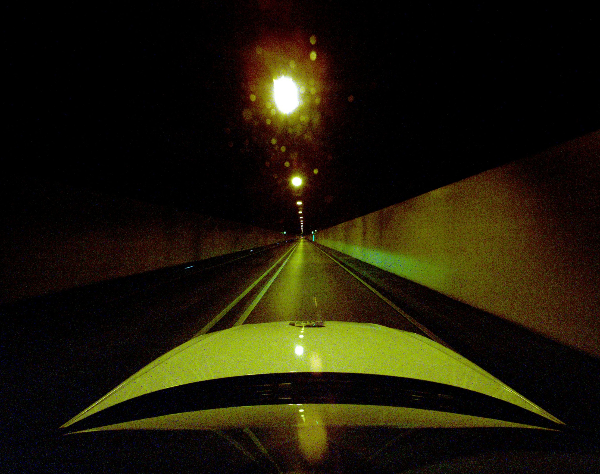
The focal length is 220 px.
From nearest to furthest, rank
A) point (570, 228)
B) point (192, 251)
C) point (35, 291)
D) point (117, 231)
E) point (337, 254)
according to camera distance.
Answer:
point (570, 228) → point (35, 291) → point (117, 231) → point (192, 251) → point (337, 254)

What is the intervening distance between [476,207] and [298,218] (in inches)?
1517

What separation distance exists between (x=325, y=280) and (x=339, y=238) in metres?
14.1

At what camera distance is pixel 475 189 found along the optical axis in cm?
448

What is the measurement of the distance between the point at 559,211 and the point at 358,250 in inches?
434

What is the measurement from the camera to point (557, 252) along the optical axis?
300cm

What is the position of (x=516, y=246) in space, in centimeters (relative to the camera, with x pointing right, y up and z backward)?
(340, -16, -360)

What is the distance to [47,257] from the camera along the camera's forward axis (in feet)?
17.6

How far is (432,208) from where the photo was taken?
601cm

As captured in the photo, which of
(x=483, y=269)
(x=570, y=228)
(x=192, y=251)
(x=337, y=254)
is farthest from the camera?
(x=337, y=254)

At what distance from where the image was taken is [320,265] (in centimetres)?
1187

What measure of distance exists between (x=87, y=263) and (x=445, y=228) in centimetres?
963

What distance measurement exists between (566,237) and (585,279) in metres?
0.54

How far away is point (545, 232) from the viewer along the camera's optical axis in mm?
3150

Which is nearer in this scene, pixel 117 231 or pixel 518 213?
pixel 518 213

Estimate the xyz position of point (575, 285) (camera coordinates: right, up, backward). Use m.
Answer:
(3.37, -0.61, -2.79)

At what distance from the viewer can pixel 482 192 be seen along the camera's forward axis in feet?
14.0

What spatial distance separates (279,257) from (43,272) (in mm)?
12026

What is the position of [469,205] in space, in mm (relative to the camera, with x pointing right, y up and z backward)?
(3410, 617, -4632)

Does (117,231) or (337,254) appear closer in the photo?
(117,231)

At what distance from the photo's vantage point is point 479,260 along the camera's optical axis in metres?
4.34

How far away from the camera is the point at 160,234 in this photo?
31.3ft

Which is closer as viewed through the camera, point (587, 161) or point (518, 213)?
point (587, 161)
